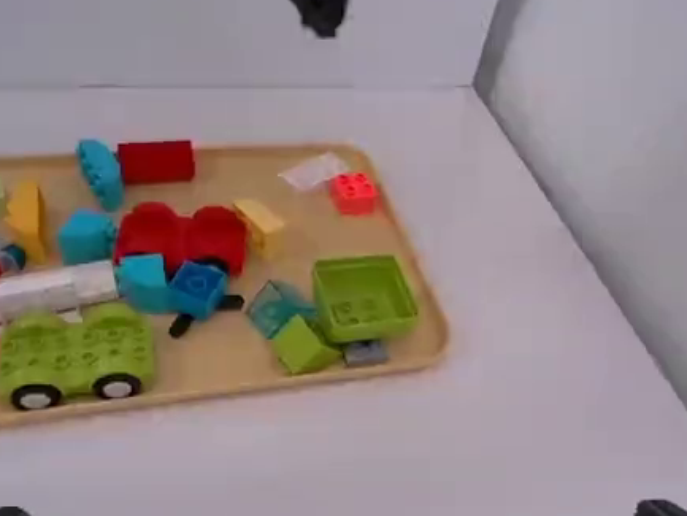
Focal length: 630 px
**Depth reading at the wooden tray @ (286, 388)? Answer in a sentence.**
It's roughly 16.7 inches from the lens.

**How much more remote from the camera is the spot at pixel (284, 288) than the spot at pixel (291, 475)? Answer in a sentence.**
It's 3.2 inches deeper.

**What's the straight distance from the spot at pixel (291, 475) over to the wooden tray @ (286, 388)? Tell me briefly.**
~2.6 inches

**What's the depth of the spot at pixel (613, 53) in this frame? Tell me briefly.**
Looks like 22.6 inches.

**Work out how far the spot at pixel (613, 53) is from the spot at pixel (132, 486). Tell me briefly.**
20.9 inches

